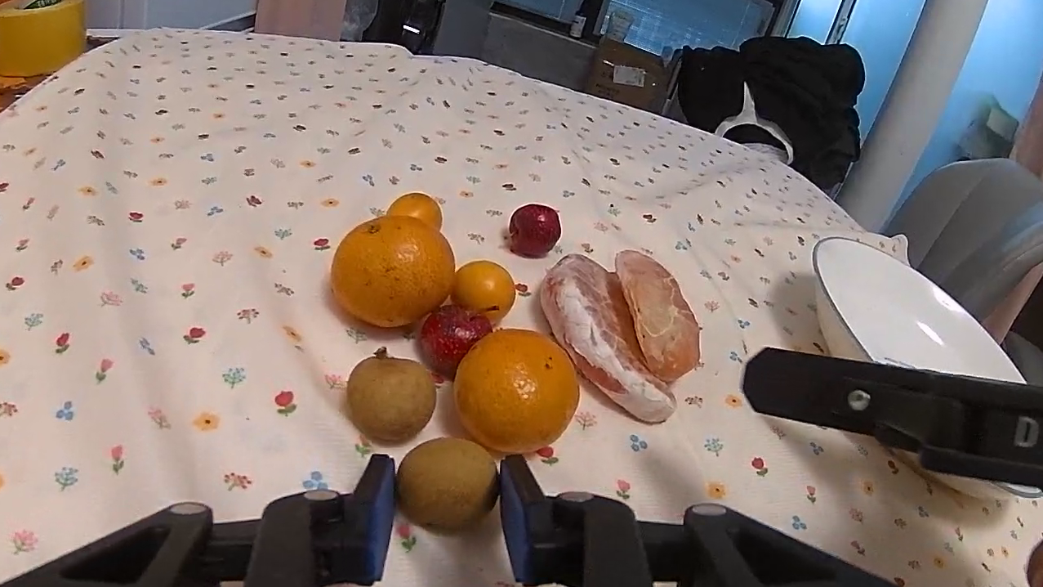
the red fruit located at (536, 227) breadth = 25 mm.
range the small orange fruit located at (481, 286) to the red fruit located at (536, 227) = 66 mm.
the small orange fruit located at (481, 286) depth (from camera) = 228 mm.
